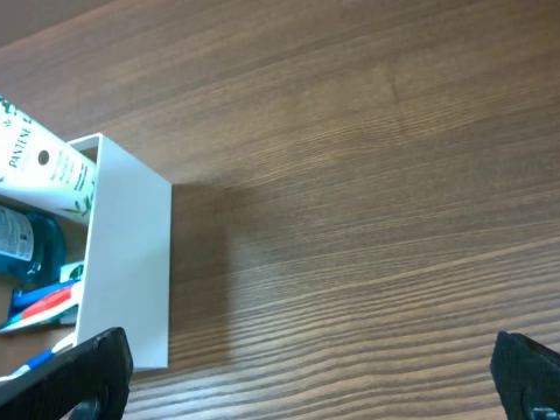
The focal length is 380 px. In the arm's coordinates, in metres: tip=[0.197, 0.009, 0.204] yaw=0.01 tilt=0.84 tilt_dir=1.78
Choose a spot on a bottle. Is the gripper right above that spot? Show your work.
Bottle: at (6, 240)
Spot straight below the gripper: (384, 359)
Gap right in the picture ≈ -0.329 m
Gap up in the picture ≈ 0.097 m
Picture right, in the arm's axes = (cos(yaw), sin(yaw)) = (cos(0.01), sin(0.01)) = (1.000, 0.010)
Picture up, in the arm's axes = (-sin(yaw), cos(yaw)) = (-0.010, 1.000)
Move = gap right · picture right + gap up · picture up = -0.329 · (1.000, 0.010) + 0.097 · (-0.010, 1.000) = (-0.330, 0.094) m
Target = tip + move = (0.197, 0.009) + (-0.330, 0.094) = (-0.133, 0.103) m
Length of the move = √((-0.330)² + 0.094²) = 0.343 m
Lined up (within 0.02 m)? 0.343 ≥ 0.02, so no
